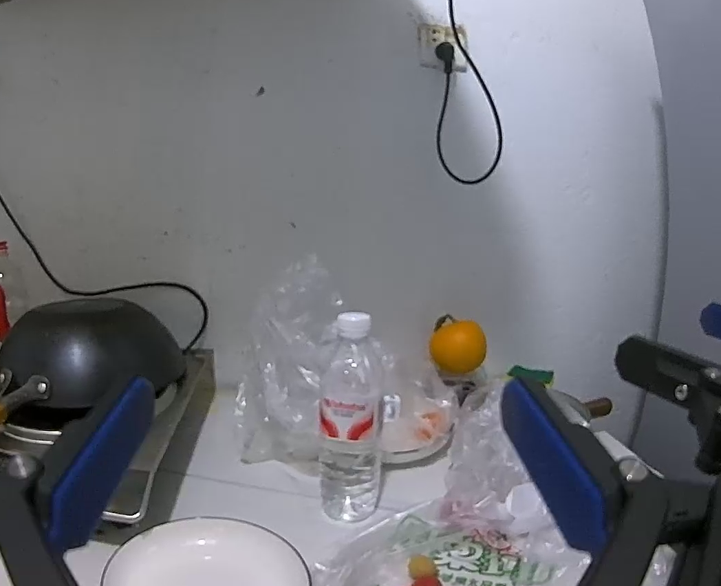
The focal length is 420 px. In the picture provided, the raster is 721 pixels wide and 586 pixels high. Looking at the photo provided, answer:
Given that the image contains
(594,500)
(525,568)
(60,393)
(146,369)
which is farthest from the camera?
(146,369)

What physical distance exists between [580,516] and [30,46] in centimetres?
103.6

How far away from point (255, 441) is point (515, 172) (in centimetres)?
64.2

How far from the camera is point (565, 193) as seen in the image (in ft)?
2.495

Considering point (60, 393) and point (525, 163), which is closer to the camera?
point (60, 393)

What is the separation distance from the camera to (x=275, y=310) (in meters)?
0.522

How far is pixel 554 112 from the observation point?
0.728 metres

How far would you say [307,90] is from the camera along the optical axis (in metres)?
0.666

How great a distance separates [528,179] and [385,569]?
2.271 feet

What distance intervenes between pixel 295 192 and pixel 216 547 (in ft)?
1.818

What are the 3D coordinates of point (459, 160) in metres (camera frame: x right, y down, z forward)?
(0.182, -0.236, 0.722)

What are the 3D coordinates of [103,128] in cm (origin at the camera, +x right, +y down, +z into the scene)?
(-46.9, -29.7, 62.6)

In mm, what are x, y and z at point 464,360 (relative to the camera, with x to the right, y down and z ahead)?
(167, 109, 662)

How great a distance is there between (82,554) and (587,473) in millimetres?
446

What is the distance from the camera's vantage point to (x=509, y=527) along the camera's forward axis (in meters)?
0.355

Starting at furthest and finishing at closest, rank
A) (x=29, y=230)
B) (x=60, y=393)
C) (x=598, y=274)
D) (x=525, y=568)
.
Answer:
1. (x=598, y=274)
2. (x=29, y=230)
3. (x=60, y=393)
4. (x=525, y=568)

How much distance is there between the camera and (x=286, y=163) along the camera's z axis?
0.686 metres

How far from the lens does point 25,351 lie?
1.340 feet

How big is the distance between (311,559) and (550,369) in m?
0.658

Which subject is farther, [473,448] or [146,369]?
[146,369]

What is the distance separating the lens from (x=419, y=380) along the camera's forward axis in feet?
1.762

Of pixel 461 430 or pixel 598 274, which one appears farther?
pixel 598 274

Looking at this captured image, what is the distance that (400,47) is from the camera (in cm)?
67.0
